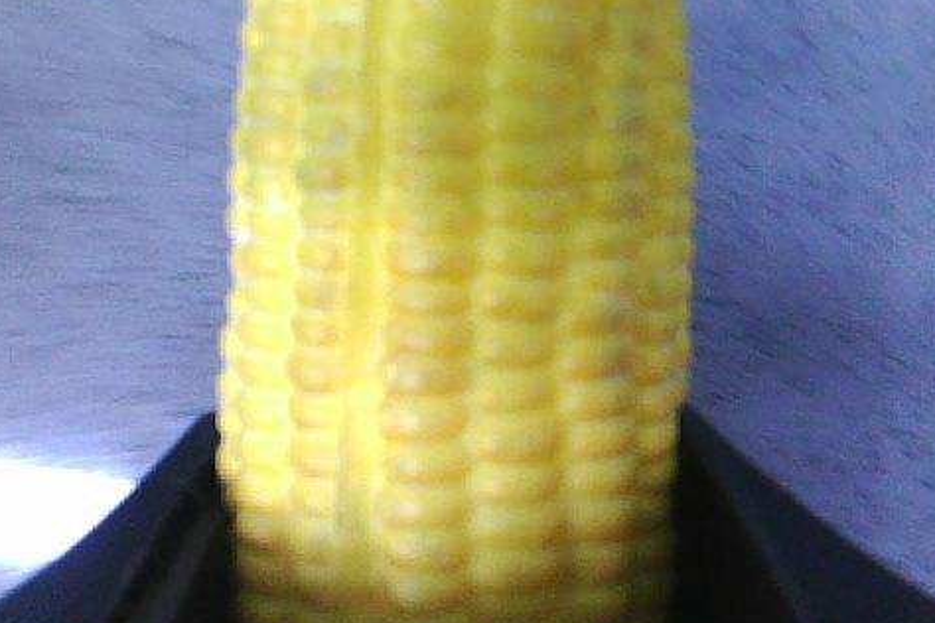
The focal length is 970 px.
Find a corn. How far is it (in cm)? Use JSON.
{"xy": [454, 340], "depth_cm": 7.9}
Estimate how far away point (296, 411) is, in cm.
8.2
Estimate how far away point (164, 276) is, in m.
0.264
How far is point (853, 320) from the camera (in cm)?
26.9
